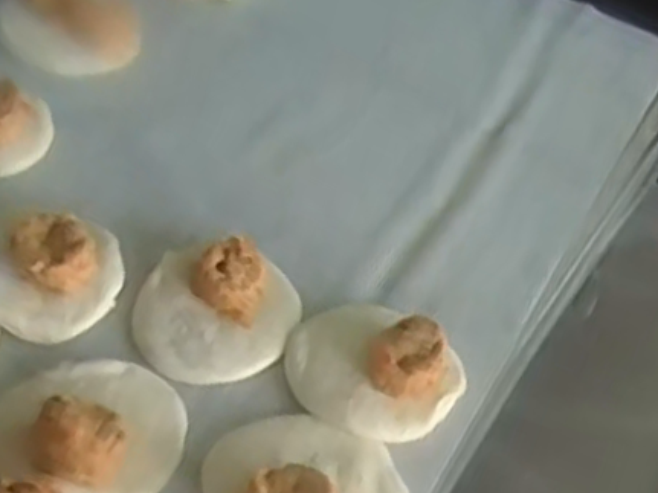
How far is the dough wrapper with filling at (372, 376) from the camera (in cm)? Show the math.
Edges: (283, 370), (464, 370)
Physical size ≈ 9.2 cm
Size in pixels = 464 - 283 = 181 px
Focal length ≈ 940 px
Distance = focal length · physical size / size in pixels = 940 · 9.2 / 181 = 47.8 cm
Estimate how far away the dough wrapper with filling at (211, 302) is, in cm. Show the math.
Edges: (132, 312), (301, 312)
Physical size ≈ 8.7 cm
Size in pixels = 301 - 132 = 169 px
Distance = focal length · physical size / size in pixels = 940 · 8.7 / 169 = 48.4 cm
